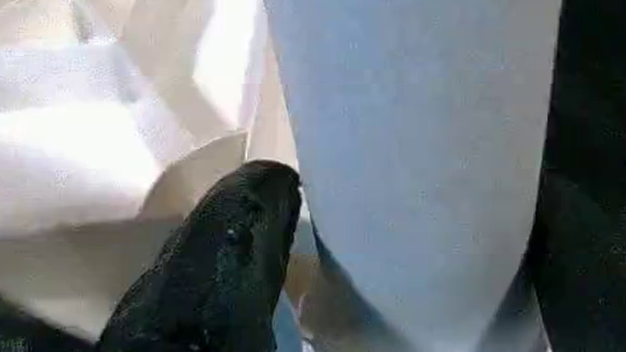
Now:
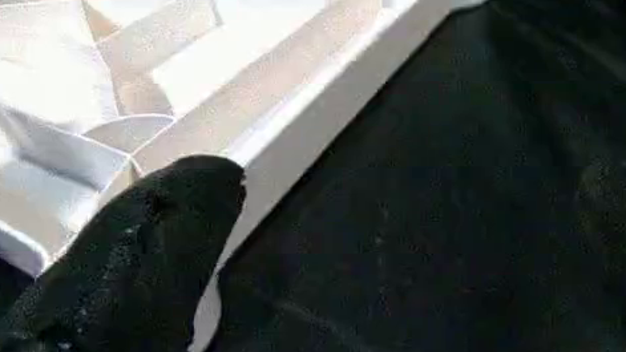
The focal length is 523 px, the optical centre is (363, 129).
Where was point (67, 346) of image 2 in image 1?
on the gripper
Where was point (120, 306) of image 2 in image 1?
on the gripper
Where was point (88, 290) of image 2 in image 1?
on the gripper
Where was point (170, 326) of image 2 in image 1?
on the gripper
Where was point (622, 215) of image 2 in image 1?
on the gripper
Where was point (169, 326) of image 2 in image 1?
on the gripper
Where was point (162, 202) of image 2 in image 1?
on the gripper
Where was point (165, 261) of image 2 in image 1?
on the gripper
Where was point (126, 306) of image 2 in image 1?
on the gripper
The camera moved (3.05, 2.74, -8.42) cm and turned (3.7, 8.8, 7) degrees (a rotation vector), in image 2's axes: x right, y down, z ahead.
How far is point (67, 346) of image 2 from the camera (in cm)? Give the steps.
In image 1: it moves with the camera, so can't triangulate
Depth by eye ≈ 5.5 cm
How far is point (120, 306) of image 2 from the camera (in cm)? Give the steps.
In image 1: it moves with the camera, so can't triangulate
Depth by eye ≈ 6.3 cm
